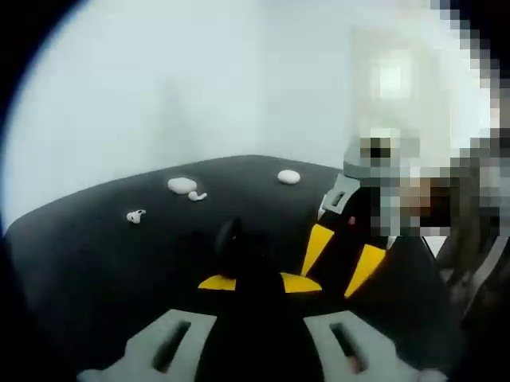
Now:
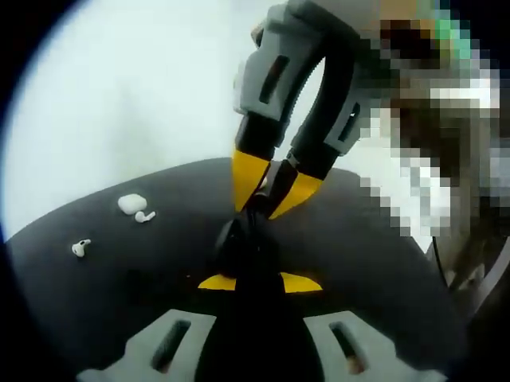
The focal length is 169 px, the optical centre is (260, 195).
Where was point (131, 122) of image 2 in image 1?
[173, 115]
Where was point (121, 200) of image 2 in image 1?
[171, 182]
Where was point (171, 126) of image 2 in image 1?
[210, 121]
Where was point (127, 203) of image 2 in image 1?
[177, 184]
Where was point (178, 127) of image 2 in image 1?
[216, 123]
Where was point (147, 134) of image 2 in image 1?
[188, 127]
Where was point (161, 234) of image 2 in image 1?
[216, 209]
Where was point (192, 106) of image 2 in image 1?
[230, 104]
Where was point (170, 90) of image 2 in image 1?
[211, 88]
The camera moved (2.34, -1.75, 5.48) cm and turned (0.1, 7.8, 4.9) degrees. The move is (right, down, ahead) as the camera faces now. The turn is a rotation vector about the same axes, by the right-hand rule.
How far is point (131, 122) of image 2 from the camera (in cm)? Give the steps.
Match in image 1: (173, 115)
Lens distortion: too large to triangulate
Depth ≈ 37.0 cm
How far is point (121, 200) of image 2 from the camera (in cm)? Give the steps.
Match in image 1: (171, 182)
Lens distortion: too large to triangulate
Depth ≈ 20.9 cm
